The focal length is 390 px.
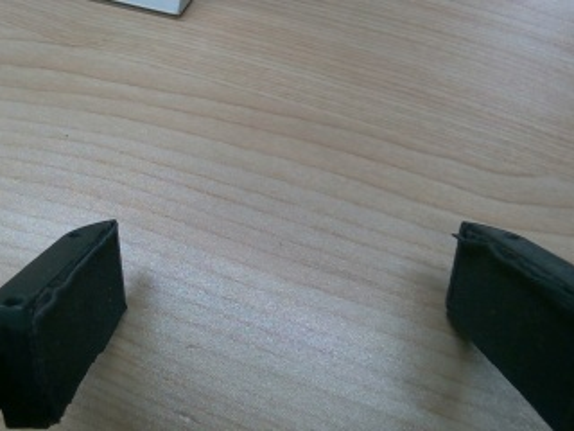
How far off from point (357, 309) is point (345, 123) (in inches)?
2.38

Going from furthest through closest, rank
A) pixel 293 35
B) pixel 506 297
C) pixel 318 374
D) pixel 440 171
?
pixel 293 35
pixel 440 171
pixel 318 374
pixel 506 297

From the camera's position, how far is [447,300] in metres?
0.101

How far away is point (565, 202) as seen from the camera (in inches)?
4.75

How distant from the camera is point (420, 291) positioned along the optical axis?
105 millimetres

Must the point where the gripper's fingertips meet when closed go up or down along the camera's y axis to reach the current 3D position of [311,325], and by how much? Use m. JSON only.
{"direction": "down", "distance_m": 0.021}

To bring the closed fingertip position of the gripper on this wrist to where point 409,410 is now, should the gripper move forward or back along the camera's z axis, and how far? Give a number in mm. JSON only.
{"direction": "back", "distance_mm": 21}

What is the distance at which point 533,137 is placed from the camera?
0.131m

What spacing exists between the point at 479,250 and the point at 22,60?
0.517ft

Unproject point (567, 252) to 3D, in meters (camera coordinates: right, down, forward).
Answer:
(0.076, 0.010, 0.113)

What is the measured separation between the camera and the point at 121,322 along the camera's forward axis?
0.310 feet

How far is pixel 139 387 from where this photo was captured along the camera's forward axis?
0.088 meters

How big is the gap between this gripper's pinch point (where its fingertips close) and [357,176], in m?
0.030

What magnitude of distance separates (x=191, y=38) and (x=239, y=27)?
0.019 m

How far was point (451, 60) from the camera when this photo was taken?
0.145 meters

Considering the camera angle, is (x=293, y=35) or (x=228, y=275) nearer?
(x=228, y=275)

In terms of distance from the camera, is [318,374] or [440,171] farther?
[440,171]

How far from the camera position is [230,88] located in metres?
0.132

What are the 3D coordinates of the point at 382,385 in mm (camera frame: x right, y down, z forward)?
(22, 40, 93)

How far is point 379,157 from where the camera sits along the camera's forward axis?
123mm

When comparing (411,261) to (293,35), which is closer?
(411,261)

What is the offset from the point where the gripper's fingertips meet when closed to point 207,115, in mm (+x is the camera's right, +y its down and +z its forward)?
(-24, -39, 14)

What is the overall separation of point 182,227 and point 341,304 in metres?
0.048

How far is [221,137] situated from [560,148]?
0.349 feet

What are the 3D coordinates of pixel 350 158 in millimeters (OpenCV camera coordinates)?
(19, -17, 122)

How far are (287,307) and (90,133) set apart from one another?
83mm

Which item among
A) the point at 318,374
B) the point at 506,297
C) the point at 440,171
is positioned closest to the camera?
the point at 506,297
